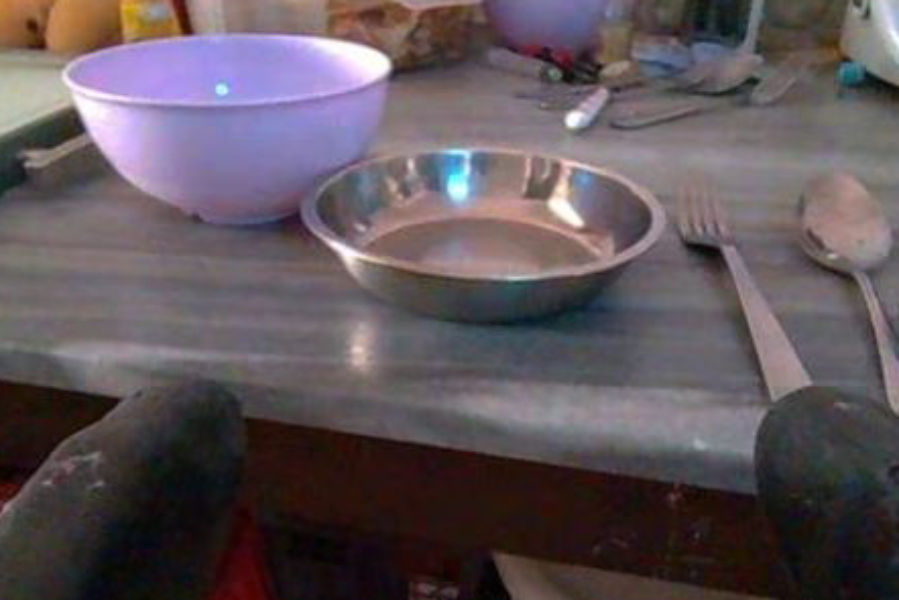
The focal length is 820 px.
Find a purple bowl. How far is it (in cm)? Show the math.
Pixel: (228, 123)
Edge pixels: (88, 129), (377, 129)
Size in the image = 377 − 88 = 289 px
Real size ≈ 12.2 cm
Depth = focal length × real size / size in the image = 820 × 12.2 / 289 = 34.6 cm
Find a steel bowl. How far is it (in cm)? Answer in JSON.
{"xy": [464, 234], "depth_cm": 35.7}
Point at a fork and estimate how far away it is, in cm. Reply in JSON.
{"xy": [702, 228], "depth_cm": 37.6}
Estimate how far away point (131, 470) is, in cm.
7.5
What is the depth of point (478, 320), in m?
0.298
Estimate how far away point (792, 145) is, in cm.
51.1
